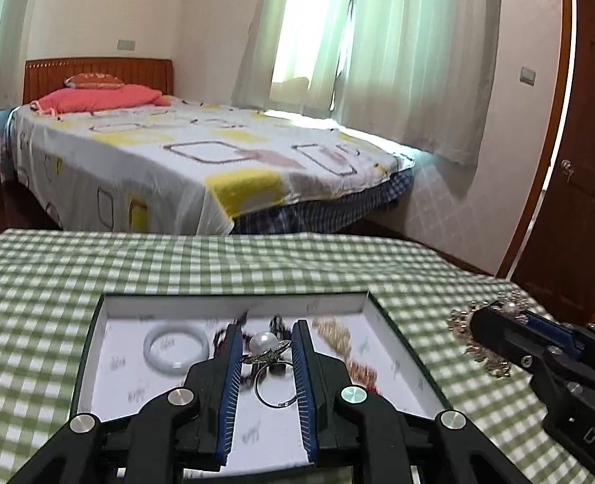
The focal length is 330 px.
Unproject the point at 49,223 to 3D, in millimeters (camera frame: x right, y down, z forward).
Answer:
(-1292, -111, 1353)

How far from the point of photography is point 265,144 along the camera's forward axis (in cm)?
108.0

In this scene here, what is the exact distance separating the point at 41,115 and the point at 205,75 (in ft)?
4.55

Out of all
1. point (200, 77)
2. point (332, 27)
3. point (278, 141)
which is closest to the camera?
point (278, 141)

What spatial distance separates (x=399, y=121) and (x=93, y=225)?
4.970 ft

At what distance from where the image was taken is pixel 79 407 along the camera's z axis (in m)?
0.19

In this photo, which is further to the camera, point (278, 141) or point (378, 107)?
point (378, 107)

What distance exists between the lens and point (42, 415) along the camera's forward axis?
7.43 inches

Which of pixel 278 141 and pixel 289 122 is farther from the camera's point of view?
pixel 289 122

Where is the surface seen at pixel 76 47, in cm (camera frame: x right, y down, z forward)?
(-160.0, -149.4, 170.0)

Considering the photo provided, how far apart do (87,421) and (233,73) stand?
2548 mm

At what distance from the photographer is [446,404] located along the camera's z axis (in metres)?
0.27

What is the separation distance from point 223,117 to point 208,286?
1.47 meters

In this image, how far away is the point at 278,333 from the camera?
0.35 m

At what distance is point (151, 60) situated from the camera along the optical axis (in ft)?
7.48

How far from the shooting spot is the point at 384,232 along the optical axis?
1946 millimetres

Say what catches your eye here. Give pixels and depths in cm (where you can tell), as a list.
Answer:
- green-rimmed white tray (88, 354): 23.9 cm
- silver pearl ring (270, 360)

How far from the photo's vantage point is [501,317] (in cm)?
12.6
